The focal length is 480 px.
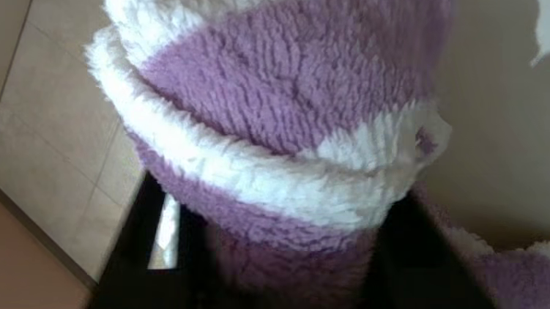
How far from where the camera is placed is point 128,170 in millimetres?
1294

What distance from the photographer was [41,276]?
1387 millimetres

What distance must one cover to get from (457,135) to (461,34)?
38 millimetres

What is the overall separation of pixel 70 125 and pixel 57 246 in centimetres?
42.1

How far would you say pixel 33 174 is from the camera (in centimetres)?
146.1

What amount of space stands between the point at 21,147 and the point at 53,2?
48.9 centimetres

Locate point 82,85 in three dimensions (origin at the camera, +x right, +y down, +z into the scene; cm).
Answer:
(-54.6, -19.6, 129.2)

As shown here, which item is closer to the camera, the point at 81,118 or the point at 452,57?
the point at 452,57

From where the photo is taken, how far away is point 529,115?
181 mm

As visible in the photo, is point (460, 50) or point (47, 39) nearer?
point (460, 50)

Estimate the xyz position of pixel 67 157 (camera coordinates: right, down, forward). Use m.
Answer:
(-0.629, 0.011, 1.382)

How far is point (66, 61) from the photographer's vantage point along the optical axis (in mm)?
1300

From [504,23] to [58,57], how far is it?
1.350 meters

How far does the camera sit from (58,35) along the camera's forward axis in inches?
50.67

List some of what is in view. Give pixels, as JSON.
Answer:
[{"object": "purple-and-white striped towel", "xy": [290, 66]}]

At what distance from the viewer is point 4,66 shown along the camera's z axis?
53.15 inches

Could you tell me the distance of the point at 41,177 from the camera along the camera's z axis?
145.0 cm

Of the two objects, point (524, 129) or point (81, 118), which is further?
point (81, 118)
